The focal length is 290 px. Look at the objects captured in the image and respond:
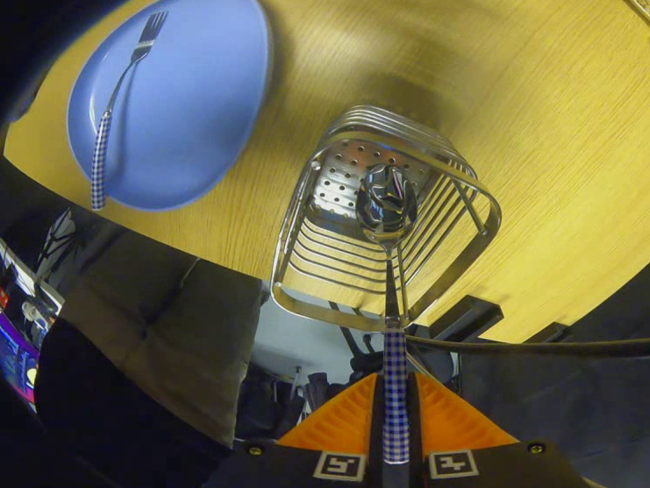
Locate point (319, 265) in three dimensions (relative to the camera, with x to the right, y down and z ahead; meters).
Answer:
(-0.005, 0.022, 0.259)

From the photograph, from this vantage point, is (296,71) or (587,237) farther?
(587,237)

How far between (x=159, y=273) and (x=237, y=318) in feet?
0.574

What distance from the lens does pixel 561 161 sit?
153mm

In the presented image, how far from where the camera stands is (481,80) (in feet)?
0.443

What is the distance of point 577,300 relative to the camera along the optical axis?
24.8 centimetres

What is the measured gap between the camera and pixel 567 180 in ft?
0.527

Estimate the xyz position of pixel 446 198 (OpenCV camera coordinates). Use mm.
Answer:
(87, -39, 194)

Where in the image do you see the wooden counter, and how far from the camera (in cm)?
(576, 139), 13.7 cm

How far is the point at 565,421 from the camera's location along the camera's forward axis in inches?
16.16

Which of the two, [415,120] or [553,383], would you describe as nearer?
[415,120]

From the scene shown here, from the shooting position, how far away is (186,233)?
0.256 metres

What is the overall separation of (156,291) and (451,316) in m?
0.459

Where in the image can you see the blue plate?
(197, 96)

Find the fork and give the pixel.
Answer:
(102, 148)

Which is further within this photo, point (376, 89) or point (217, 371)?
point (217, 371)

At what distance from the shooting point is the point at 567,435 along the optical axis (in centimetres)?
37.2

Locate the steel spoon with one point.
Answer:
(386, 201)

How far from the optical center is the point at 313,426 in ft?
0.280

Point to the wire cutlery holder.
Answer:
(321, 201)

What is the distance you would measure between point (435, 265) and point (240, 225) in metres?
0.179

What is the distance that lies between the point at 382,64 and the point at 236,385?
51.6 cm
